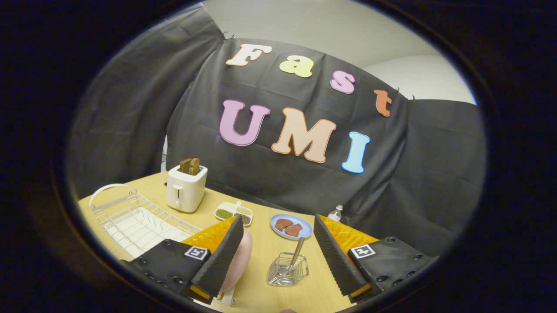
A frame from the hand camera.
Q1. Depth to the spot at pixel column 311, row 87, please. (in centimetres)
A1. 81.0 centimetres

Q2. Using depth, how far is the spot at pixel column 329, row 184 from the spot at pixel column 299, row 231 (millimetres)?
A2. 433 millimetres

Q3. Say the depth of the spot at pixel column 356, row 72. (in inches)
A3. 31.9 inches

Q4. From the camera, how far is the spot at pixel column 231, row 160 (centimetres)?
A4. 84.8 centimetres

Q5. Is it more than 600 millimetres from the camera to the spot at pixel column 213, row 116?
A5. yep

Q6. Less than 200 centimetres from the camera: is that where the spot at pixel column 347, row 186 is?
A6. yep

